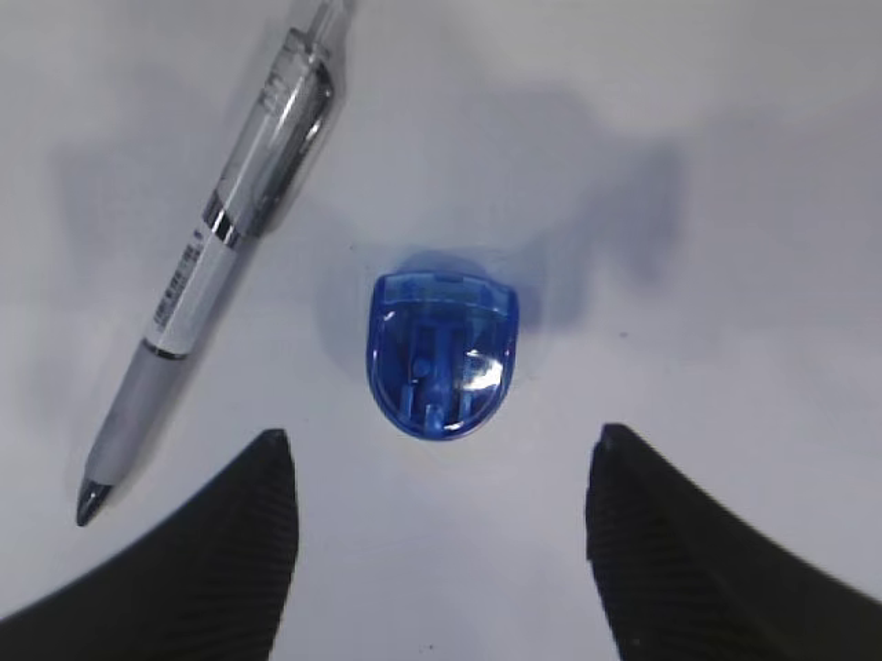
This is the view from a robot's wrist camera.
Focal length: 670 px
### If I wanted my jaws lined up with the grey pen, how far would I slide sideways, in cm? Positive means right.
-5.2

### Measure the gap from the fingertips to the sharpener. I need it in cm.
4.5

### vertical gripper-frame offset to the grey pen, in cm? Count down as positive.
-1.3

